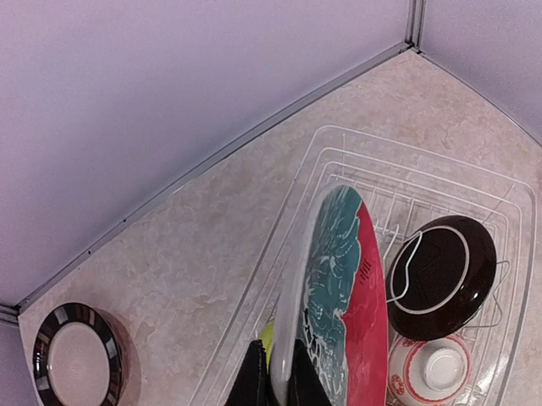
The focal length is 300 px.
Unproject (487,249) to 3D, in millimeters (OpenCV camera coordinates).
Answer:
(222, 47, 251)

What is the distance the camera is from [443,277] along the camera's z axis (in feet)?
0.900

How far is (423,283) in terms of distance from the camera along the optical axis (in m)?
0.295

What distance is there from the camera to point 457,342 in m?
0.261

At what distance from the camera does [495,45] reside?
1.441 feet

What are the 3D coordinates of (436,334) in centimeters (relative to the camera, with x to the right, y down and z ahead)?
(16.8, 13.4, 25.4)

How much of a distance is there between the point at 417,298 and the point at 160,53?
0.447 meters

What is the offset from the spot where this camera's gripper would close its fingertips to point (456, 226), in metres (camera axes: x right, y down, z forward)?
(0.209, -0.025, 0.203)

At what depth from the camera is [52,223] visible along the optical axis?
435mm

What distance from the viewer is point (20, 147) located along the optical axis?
311 mm

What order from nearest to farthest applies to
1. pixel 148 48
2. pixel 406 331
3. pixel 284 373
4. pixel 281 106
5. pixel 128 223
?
pixel 284 373 < pixel 406 331 < pixel 148 48 < pixel 128 223 < pixel 281 106

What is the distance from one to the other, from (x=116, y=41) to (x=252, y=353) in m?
0.389

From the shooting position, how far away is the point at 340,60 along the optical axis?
0.572 meters

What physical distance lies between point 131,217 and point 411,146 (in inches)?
20.69

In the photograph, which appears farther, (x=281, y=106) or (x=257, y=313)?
(x=281, y=106)

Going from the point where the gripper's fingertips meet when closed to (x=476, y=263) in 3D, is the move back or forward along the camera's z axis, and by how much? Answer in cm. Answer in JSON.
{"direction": "forward", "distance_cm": 15.5}

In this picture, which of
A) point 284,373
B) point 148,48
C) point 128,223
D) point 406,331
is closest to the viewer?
point 284,373

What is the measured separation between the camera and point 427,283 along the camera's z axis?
29.0 cm

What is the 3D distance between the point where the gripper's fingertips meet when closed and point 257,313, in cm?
32.0

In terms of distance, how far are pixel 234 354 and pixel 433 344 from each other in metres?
0.258

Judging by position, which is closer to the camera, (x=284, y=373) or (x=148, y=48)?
(x=284, y=373)

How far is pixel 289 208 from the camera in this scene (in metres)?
0.464

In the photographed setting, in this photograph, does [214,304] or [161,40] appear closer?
[161,40]

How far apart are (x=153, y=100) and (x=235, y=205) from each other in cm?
21.1

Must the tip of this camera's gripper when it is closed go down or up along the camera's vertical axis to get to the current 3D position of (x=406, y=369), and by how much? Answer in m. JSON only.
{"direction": "down", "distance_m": 0.130}

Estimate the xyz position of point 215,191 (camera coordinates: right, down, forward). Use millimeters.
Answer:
(-96, -21, 506)

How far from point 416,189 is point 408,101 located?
0.197 meters
